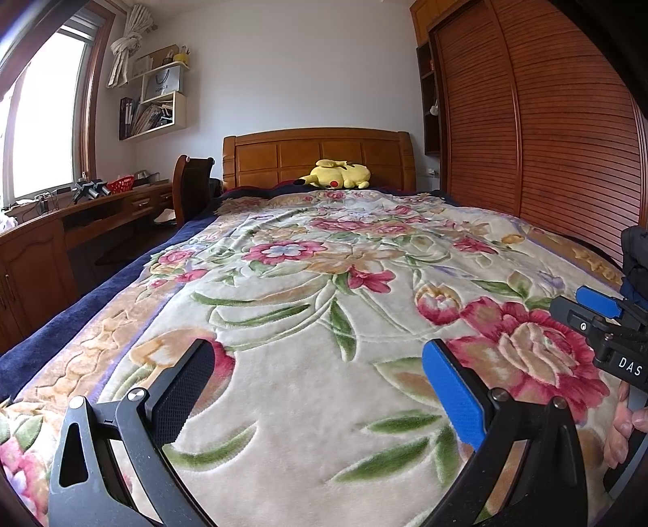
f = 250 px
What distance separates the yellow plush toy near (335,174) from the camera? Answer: 1.49m
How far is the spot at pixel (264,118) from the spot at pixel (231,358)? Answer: 1.84m
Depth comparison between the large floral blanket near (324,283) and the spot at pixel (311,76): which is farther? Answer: the spot at pixel (311,76)
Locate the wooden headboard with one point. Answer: (316,154)
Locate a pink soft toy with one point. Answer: not in the image
